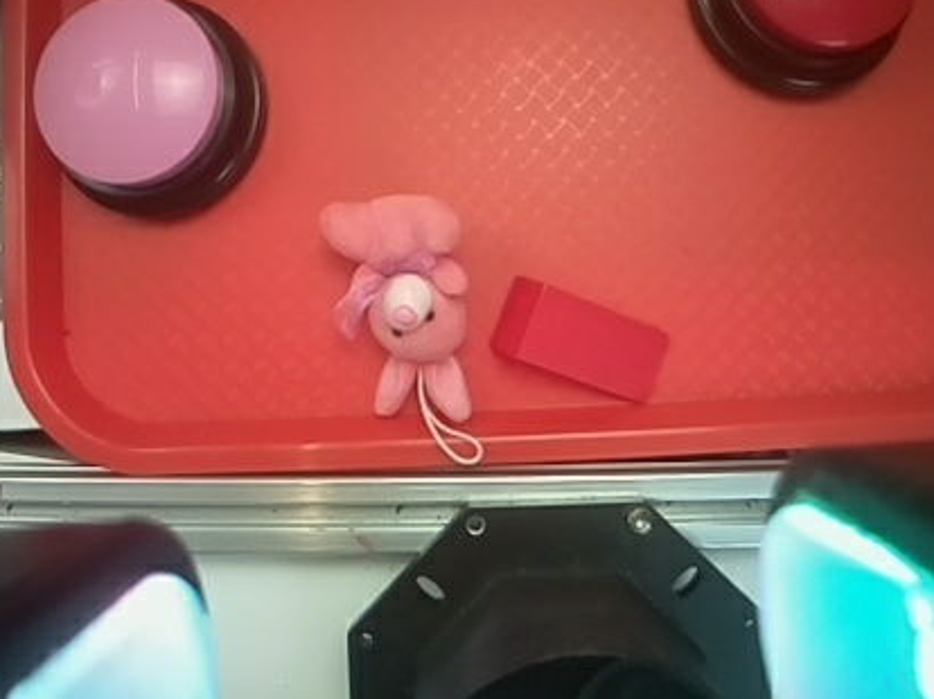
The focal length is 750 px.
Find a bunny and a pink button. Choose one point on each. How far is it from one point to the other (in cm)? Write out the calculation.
Bunny: at (402, 301), depth ~ 25.6 cm
Pink button: at (138, 95), depth ~ 25.8 cm
Offset across the image ~ 11.9 cm
Depth offset = 25.8 - 25.6 = 0.2 cm
Distance = sqrt(offset across the image**2 + depth offset**2) = sqrt(11.9**2 + 0.2**2) = 11.9 cm
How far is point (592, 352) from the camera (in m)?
0.279
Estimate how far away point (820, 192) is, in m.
0.294
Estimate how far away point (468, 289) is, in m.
0.288
